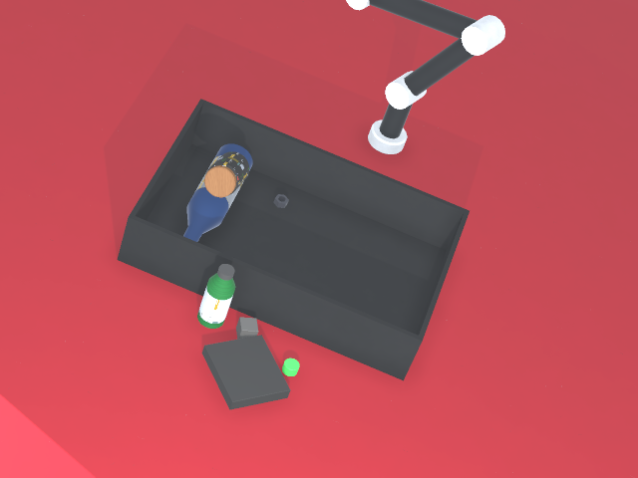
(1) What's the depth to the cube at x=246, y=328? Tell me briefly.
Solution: 10.1 ft.
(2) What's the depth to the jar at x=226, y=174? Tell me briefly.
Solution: 10.3 ft.
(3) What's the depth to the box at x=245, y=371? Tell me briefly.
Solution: 9.8 ft.
